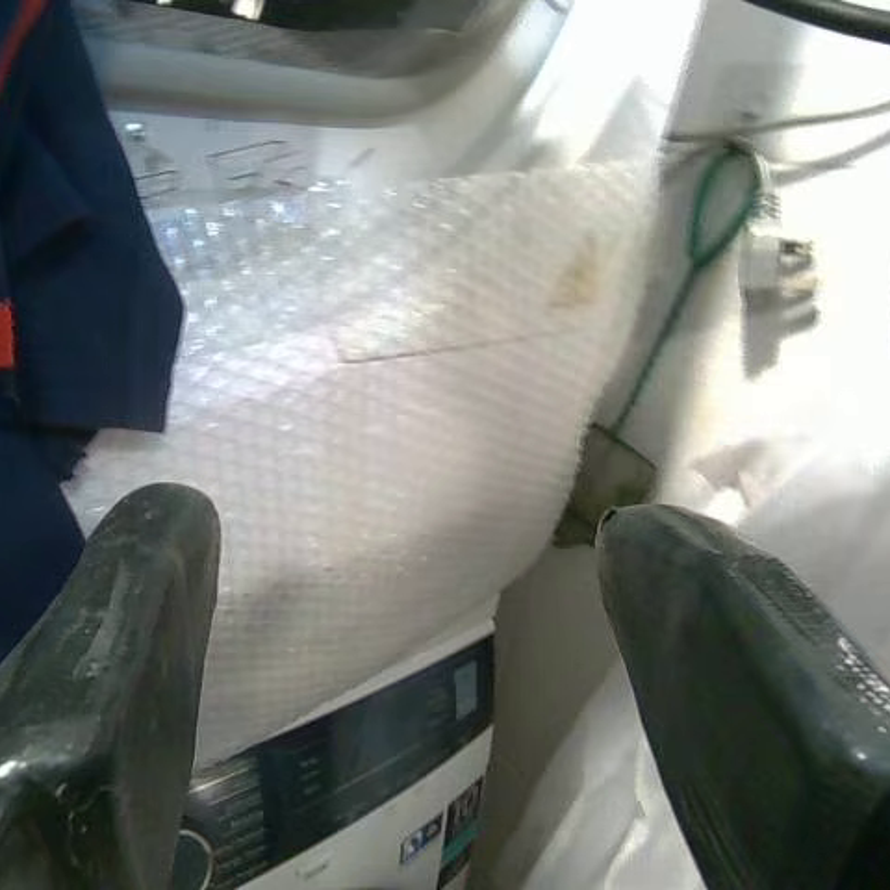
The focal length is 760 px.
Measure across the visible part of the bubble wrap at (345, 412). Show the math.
Actual size ≈ 28.6 cm
Opposite edges: (240, 748), (418, 184)
Size in pixels = √((418 - 240)² + (748 - 184)²) = 591 px
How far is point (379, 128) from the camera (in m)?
0.31
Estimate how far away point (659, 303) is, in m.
0.52
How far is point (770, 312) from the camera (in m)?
0.46
